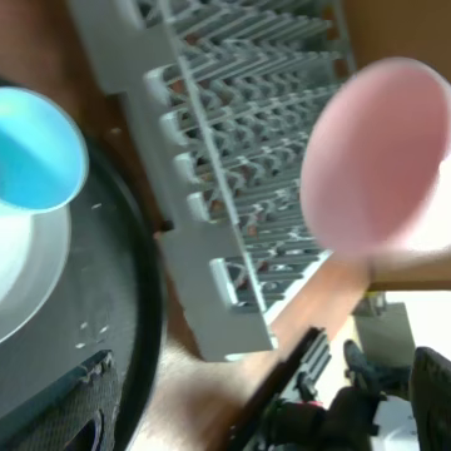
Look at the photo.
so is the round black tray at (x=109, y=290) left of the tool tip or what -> Yes
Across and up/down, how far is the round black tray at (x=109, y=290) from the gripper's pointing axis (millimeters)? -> left 148, down 149
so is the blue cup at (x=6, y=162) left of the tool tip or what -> Yes
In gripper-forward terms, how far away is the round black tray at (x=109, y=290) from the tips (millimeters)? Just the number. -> 244
